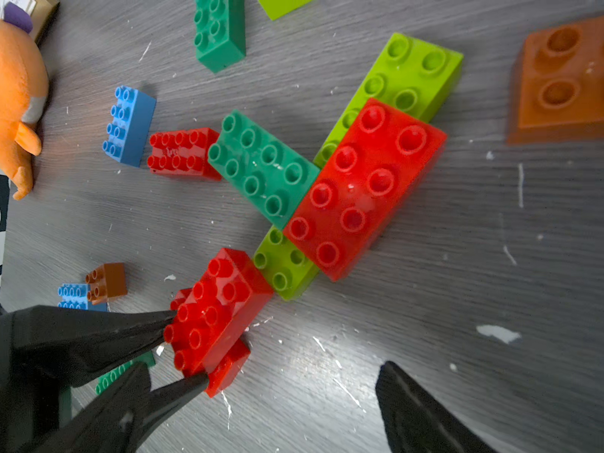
[INFO] the dark green brick at pixel (264, 165) forward distance from tips along the approach axis: 6.7 cm
[INFO] in-plane offset from the gripper's centerline to the dark green brick at pixel (264, 165): 0.3 cm to the left and 5.7 cm up
[INFO] in-plane offset from the gripper's centerline to the loose blue brick at pixel (128, 125): 13.2 cm to the left and 6.2 cm up
